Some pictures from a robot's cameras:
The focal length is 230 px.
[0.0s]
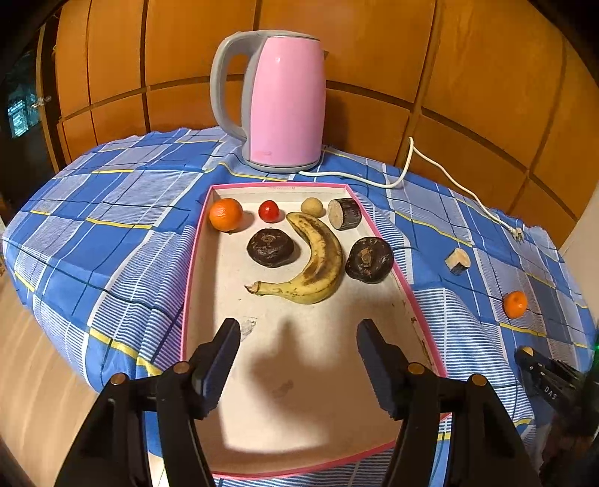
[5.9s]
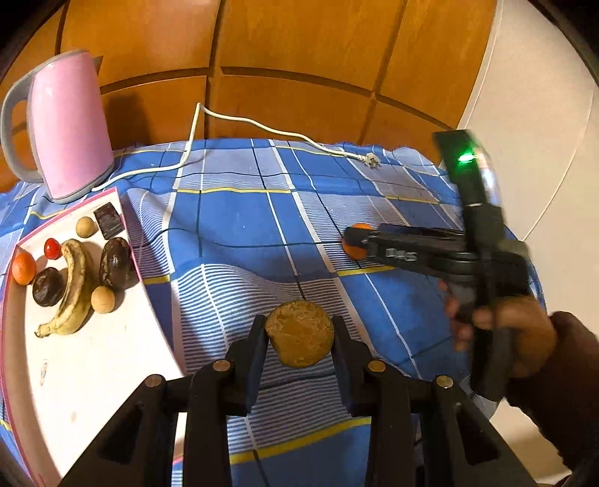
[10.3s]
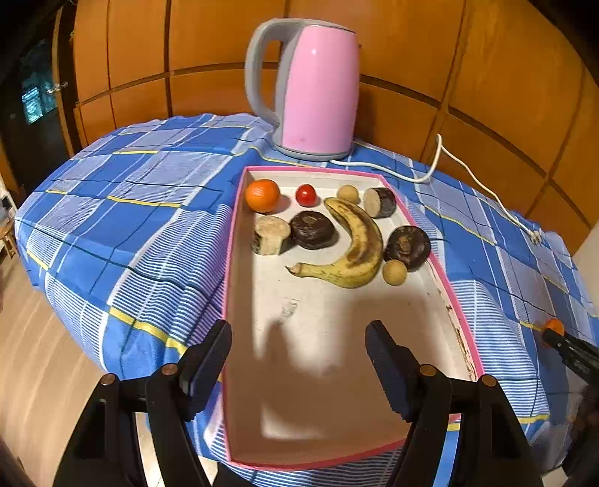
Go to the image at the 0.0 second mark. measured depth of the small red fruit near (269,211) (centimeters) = 26
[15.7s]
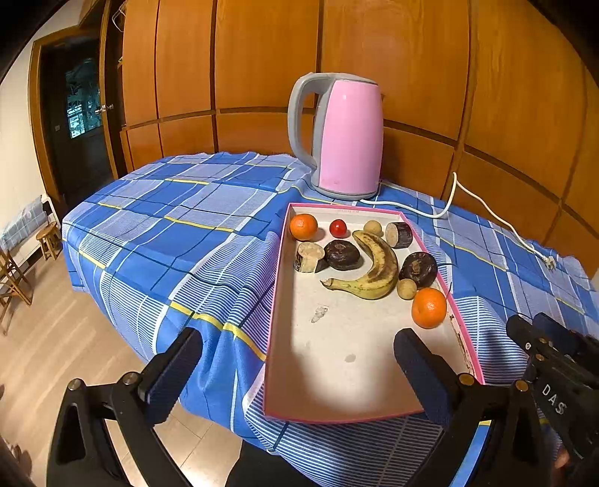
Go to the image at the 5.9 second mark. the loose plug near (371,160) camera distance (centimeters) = 46
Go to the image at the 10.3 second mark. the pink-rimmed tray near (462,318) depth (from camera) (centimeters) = 16
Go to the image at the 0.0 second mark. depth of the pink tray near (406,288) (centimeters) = 20
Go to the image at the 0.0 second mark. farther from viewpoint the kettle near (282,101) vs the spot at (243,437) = kettle near (282,101)
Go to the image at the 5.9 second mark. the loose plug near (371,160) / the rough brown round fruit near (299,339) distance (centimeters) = 48
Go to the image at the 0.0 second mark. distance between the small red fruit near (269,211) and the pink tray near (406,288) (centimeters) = 17
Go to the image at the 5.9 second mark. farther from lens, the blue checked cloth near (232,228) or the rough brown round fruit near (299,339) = blue checked cloth
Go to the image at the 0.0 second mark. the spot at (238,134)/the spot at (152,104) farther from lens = spot at (152,104)
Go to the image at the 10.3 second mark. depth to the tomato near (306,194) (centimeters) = 26
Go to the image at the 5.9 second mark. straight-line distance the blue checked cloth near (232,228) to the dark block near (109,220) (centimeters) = 15
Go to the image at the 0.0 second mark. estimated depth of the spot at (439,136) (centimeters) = 40
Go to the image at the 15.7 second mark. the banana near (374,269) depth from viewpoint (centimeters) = 25
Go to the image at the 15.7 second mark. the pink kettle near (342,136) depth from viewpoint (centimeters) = 36
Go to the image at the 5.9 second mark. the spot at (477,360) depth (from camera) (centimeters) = 13
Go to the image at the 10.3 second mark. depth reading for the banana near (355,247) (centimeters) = 20
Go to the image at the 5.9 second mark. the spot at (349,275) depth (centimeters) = 24
